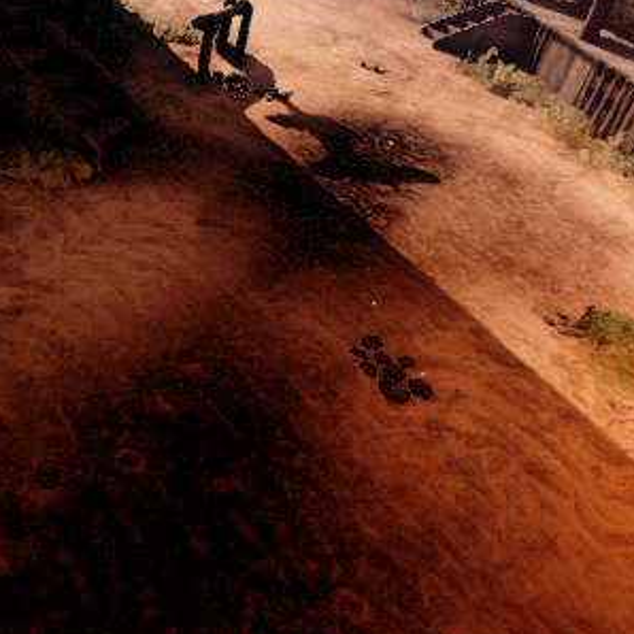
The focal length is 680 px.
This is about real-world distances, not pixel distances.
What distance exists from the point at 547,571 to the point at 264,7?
13.3 meters

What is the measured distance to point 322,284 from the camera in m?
5.95

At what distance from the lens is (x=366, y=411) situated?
4.77 m

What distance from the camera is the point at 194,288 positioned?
17.7 ft

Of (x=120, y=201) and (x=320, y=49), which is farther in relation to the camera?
(x=320, y=49)

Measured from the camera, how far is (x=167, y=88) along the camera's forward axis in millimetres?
8961

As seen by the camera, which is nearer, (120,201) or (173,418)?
(173,418)

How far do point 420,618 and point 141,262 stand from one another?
3325 millimetres

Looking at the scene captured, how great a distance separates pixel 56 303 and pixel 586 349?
436 centimetres

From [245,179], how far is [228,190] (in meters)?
0.38

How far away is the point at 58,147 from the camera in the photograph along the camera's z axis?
653cm

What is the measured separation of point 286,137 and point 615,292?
4.05 metres

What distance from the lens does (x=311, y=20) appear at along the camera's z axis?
14.3m

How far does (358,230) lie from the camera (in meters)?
6.97

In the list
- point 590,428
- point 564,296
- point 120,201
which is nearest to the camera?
point 590,428

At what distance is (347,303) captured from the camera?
19.1 ft

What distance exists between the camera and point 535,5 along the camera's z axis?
15295mm

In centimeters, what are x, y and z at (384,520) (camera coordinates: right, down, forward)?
(34, 116, 409)

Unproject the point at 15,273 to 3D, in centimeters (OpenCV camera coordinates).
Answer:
(-233, -34, 492)

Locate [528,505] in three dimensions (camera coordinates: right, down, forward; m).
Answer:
(1.23, 1.13, 4.50)

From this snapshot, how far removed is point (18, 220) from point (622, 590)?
4989 mm

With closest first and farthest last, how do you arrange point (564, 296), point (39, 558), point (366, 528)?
1. point (39, 558)
2. point (366, 528)
3. point (564, 296)

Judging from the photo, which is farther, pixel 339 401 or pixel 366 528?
pixel 339 401
